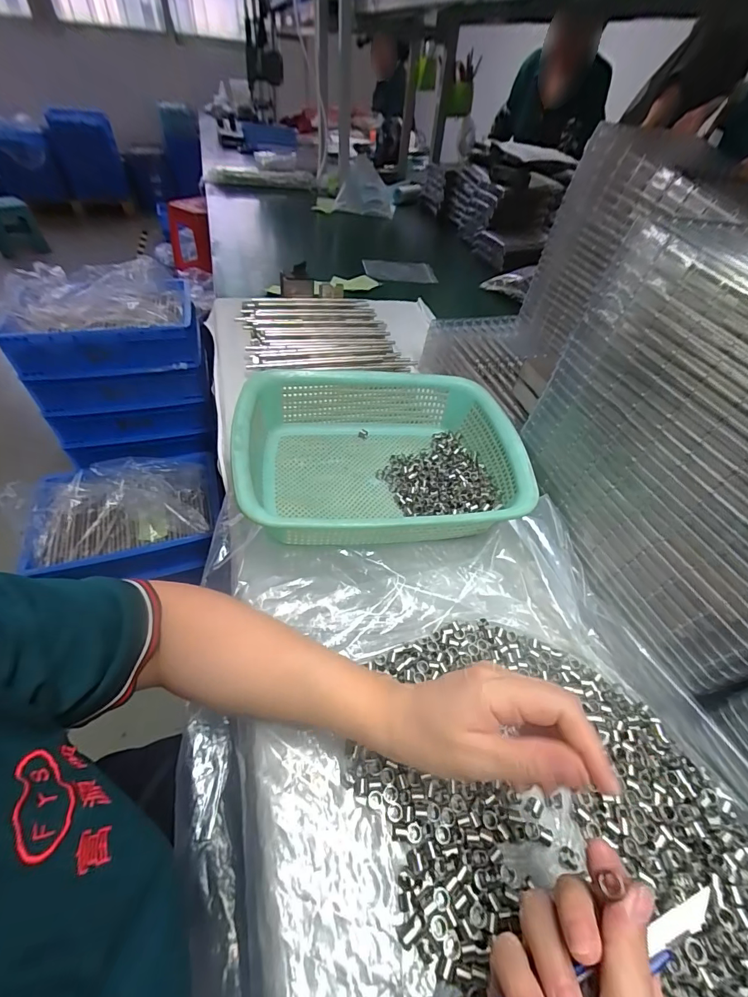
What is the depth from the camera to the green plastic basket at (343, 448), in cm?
44.6
